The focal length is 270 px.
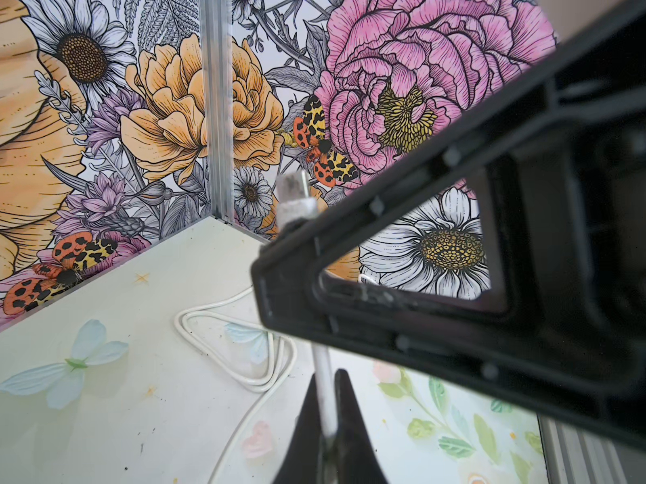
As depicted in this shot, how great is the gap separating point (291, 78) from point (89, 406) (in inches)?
20.39

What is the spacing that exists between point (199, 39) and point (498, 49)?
18.94 inches

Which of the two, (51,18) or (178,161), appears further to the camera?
(178,161)

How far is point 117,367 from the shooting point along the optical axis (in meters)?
0.368

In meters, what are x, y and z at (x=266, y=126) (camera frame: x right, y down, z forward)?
(-0.112, -0.217, 0.543)

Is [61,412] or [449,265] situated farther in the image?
[449,265]

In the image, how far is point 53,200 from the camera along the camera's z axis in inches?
15.53

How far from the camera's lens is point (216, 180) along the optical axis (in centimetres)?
64.3

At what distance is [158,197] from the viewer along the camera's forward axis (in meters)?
0.542

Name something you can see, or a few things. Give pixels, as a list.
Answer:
- cable (325, 377)

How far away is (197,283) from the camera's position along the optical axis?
1.623 feet

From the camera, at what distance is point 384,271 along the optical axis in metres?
0.572

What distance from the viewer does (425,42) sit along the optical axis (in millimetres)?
359

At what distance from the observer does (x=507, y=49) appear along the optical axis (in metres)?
0.323

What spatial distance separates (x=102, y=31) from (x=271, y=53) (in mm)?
234

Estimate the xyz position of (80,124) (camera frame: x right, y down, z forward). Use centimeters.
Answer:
(-33.6, -15.3, 38.7)

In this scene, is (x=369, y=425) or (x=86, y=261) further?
(x=86, y=261)

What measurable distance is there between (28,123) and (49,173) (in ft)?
0.202
